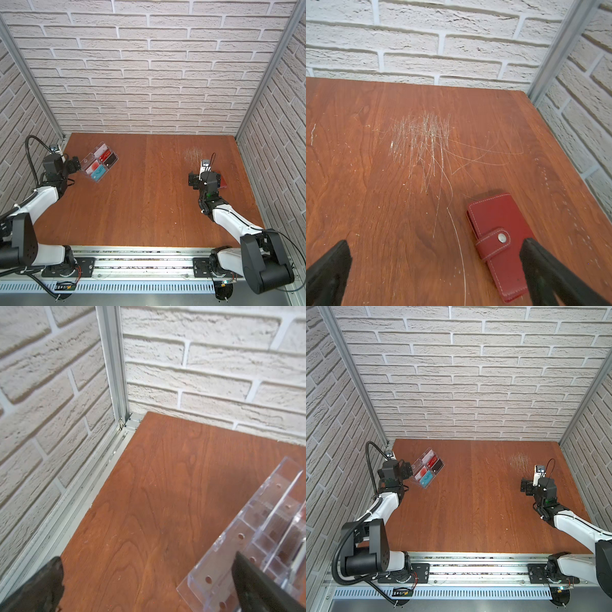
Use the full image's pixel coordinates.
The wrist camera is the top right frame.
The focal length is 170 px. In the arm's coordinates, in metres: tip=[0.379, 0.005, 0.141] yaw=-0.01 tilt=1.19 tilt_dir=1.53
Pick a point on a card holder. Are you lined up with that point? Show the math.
Card holder: pixel (500, 233)
Where the gripper would land if it went straight down: (424, 281)
Offset right in the image ≈ 0.093 m
Offset up in the image ≈ 0.044 m
Image right, in the arm's axes = (cos(yaw), sin(yaw)) = (cos(-0.01), sin(-0.01)) = (1.000, -0.010)
Image up, in the arm's axes = (-sin(yaw), cos(yaw)) = (0.010, 1.000)
Move = offset right · image right + offset up · image up = 0.093 · (1.000, -0.010) + 0.044 · (0.010, 1.000) = (0.093, 0.043) m
Target = tip + move = (0.379, 0.005) + (0.093, 0.043) = (0.472, 0.048) m
Length of the move = √(0.093² + 0.043²) = 0.102 m
Lined up (within 0.02 m)? 0.102 ≥ 0.02, so no
